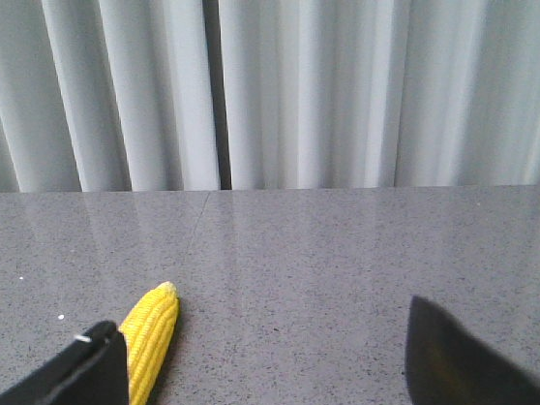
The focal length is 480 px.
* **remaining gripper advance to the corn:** 27 centimetres
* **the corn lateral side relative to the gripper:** left
